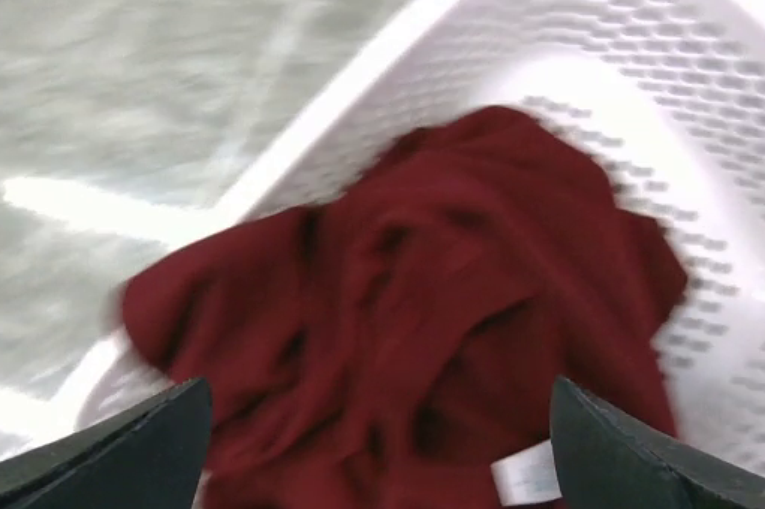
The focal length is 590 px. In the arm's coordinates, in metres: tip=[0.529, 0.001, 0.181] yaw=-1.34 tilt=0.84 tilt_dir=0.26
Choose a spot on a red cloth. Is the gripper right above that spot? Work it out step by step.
Red cloth: pixel (381, 337)
Going straight down, the gripper lands at: (392, 364)
Error right in the picture ≈ -0.005 m
Error up in the picture ≈ 0.009 m
Picture right, in the arm's axes = (cos(yaw), sin(yaw)) = (cos(-1.34), sin(-1.34)) = (0.229, -0.973)
Picture up, in the arm's axes = (-sin(yaw), cos(yaw)) = (0.973, 0.229)
Move = error right × picture right + error up × picture up = -0.005 × (0.229, -0.973) + 0.009 × (0.973, 0.229) = (0.008, 0.007) m
Goal = tip + move = (0.529, 0.001) + (0.008, 0.007) = (0.537, 0.008) m
Length of the move = √(0.008² + 0.007²) = 0.011 m
Lined up (within 0.02 m)? 0.011 < 0.02, so yes
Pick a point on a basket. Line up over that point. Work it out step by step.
Basket: pixel (687, 72)
Going straight down, the gripper lands at: (392, 364)
Error right in the picture ≈ 0.127 m
Error up in the picture ≈ 0.123 m
Picture right, in the arm's axes = (cos(yaw), sin(yaw)) = (cos(-1.34), sin(-1.34)) = (0.229, -0.973)
Picture up, in the arm's axes = (-sin(yaw), cos(yaw)) = (0.973, 0.229)
Move = error right × picture right + error up × picture up = 0.127 × (0.229, -0.973) + 0.123 × (0.973, 0.229) = (0.149, -0.095) m
Goal = tip + move = (0.529, 0.001) + (0.149, -0.095) = (0.678, -0.094) m
Length of the move = √(0.149² + (-0.095)²) = 0.177 m
Already lined up (within 0.02 m)? 0.177 ≥ 0.02, so no
